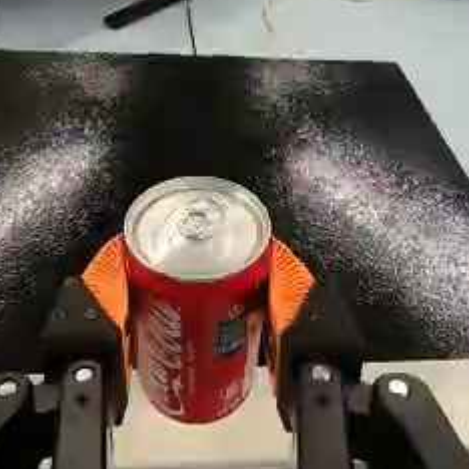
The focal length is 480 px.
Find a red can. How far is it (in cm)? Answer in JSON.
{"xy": [195, 231], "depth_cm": 17.4}
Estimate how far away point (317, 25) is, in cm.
224.7
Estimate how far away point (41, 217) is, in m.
0.36
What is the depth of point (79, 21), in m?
2.07
